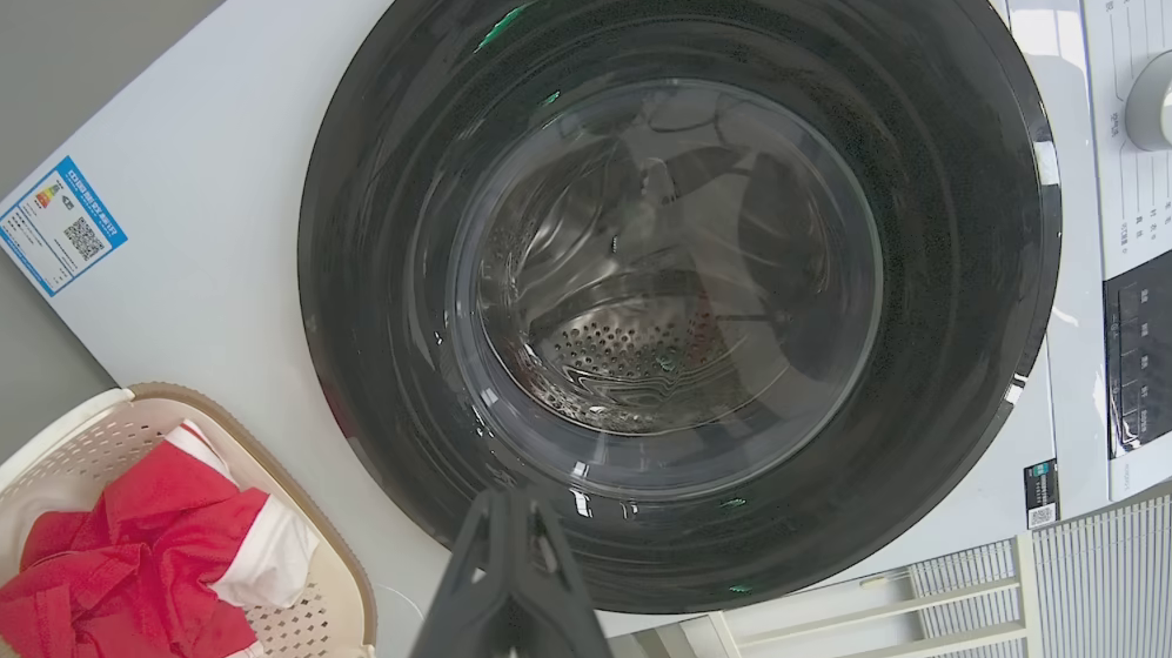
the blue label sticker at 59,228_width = 63 millimetres.
